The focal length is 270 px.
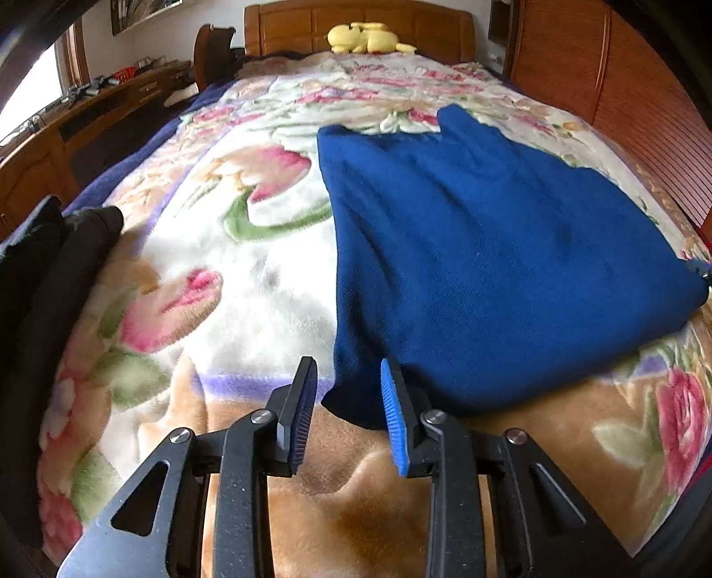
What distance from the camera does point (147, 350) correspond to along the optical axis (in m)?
0.134

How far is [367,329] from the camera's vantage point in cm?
13.5

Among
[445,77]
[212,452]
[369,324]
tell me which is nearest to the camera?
[212,452]

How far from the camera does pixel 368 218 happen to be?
18.3cm

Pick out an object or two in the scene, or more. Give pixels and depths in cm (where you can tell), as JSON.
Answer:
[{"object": "headboard", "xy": [297, 31]}, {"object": "blue garment", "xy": [489, 248], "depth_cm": 15.9}, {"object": "floral blanket", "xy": [266, 284], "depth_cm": 17.2}]

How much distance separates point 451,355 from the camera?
12.4 cm

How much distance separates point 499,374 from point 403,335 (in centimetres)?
5.3

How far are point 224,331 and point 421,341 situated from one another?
10.9 cm

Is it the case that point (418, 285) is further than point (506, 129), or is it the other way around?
point (506, 129)

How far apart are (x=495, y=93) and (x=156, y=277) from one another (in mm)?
1084

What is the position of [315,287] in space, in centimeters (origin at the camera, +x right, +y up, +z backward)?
(-2.2, 0.7, -17.0)

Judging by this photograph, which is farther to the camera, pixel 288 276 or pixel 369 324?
pixel 288 276

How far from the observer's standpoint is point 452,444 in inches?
2.50

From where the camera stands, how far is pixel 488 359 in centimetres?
12.1

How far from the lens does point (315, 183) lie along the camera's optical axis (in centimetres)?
24.3

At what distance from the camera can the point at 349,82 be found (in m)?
0.623

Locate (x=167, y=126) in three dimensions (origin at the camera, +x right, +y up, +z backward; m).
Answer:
(-0.455, 0.430, -0.473)

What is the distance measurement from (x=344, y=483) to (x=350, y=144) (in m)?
0.274
